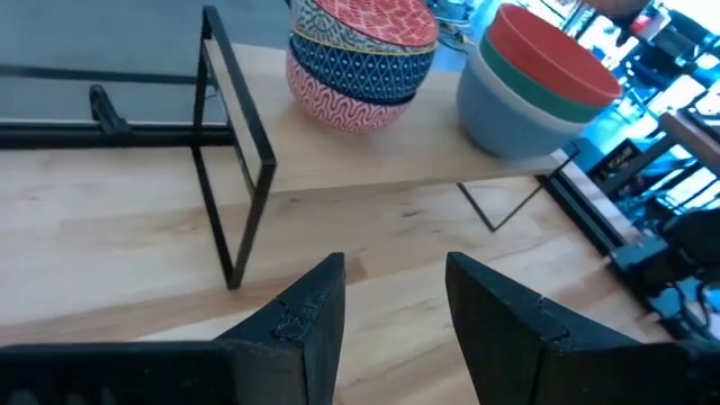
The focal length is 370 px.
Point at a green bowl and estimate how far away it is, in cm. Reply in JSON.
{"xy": [558, 106], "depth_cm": 34.4}
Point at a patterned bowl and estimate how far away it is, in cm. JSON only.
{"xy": [371, 77], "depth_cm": 27.0}
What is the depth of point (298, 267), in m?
0.41
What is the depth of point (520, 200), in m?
0.68
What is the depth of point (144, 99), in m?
0.45
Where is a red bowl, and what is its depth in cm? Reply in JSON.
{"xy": [560, 77], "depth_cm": 32.4}
